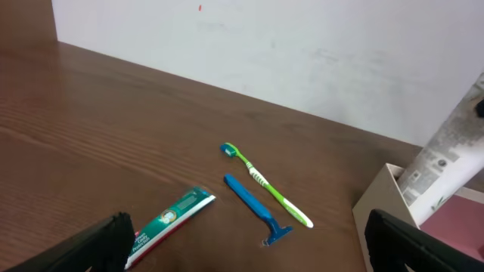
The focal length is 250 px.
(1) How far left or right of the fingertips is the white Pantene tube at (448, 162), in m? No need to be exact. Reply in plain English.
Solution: It's 0.21 metres to the right.
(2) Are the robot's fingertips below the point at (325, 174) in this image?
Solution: Yep.
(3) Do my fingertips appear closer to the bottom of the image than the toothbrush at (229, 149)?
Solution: Yep.
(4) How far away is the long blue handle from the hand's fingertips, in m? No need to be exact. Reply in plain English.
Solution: About 0.21 metres straight-line.
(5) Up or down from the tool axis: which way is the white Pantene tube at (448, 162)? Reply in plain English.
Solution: In the tool frame, the vertical direction toward the white Pantene tube at (448, 162) is down.
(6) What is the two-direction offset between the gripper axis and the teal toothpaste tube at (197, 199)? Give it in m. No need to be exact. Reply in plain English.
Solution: Move the gripper 0.06 metres to the left and 0.13 metres down.
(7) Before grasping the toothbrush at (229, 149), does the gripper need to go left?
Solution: Yep
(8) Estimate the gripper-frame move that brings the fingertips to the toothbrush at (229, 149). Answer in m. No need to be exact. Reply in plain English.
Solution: In the gripper's own frame, the offset from the fingertips to the toothbrush at (229, 149) is 0.02 metres to the left, 0.12 metres down and 0.28 metres forward.
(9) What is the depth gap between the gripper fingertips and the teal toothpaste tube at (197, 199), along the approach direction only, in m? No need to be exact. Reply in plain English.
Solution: Looks like 0.16 metres.
